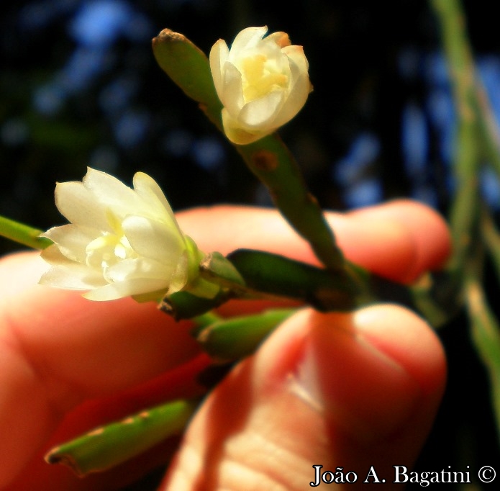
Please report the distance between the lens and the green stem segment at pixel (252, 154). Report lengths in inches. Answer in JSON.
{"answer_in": 4.5}
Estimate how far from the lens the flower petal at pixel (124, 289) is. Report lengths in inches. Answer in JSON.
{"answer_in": 4.1}
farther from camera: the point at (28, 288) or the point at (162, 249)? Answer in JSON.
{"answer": "point at (28, 288)"}
